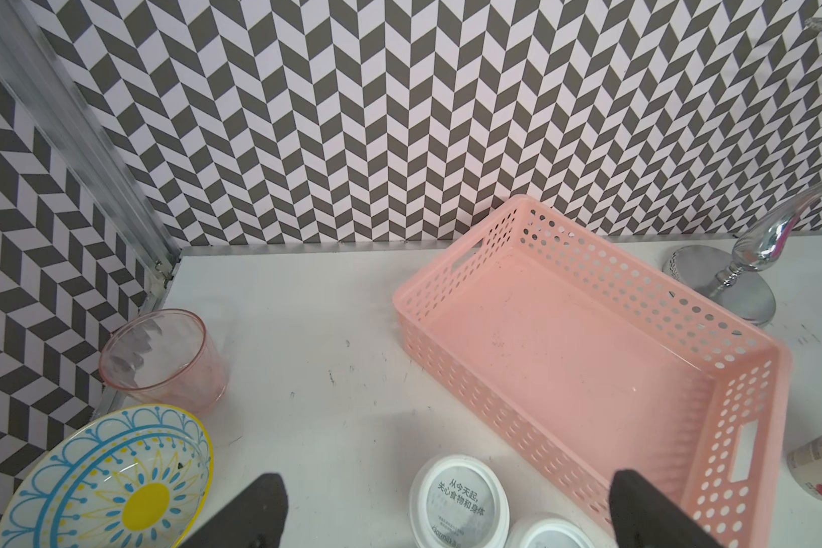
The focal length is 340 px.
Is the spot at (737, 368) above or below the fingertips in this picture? above
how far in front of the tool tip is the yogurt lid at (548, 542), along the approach approximately 6.8 centimetres
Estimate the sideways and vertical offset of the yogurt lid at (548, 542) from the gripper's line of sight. right: 8.4 centimetres, down: 16.4 centimetres
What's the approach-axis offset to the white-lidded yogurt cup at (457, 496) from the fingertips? approximately 9.1 centimetres
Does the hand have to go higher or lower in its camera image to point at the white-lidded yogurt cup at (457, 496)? down
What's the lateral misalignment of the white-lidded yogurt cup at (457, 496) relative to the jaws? right: 2.4 centimetres
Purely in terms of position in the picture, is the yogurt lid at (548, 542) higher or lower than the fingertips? lower
